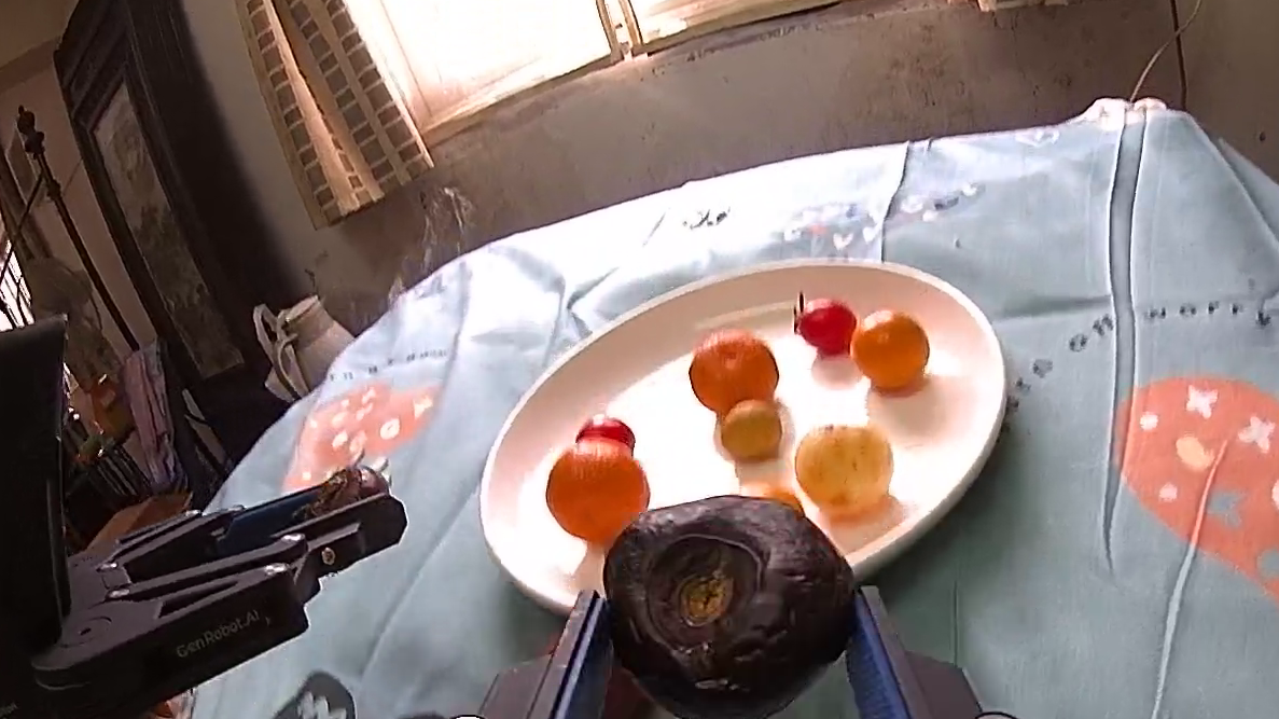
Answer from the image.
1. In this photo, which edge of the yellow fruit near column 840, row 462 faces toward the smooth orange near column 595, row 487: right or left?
left
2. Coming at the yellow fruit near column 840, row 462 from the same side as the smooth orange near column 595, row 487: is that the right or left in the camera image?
left
